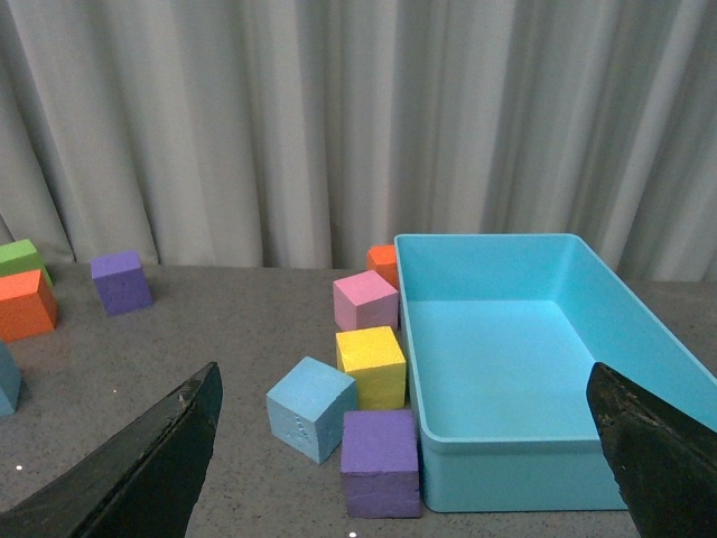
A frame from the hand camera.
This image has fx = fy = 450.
In the gripper's camera frame, the direction toward the marked blue block at (307, 404) is down.
The pink cube at (364, 299) has a depth from the camera of 52.4 cm.
Counting only the direction the gripper points, the purple cube at (379, 453) is ahead of the jaw tips by 15.4 cm.
From the fingertips, the distance to the yellow cube at (370, 355) comes to 34.5 cm.
